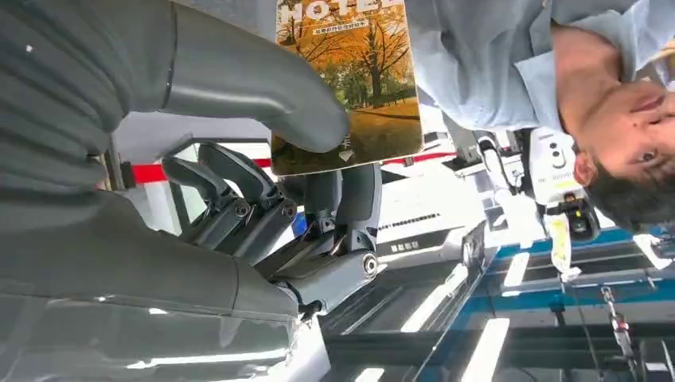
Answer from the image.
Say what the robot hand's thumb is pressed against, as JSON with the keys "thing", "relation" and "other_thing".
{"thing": "robot thumb", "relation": "on", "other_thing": "card with a picture of trees"}
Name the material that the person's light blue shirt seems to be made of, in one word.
Fabric
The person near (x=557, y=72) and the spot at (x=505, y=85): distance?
Approximately 95 millimetres
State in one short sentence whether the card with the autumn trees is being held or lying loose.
The card is being held by the robot hand.
